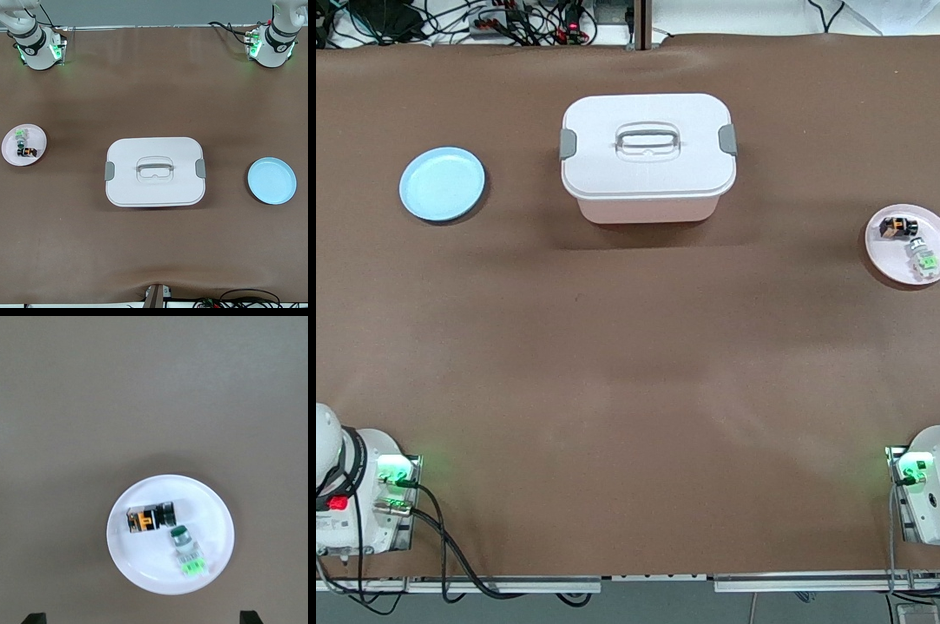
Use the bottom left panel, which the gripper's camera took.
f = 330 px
Input: Suppose you drive the end effector forward by 100 mm. Would you still come up short of the switch @ (151, 519)? Answer yes or no.
Output: Yes
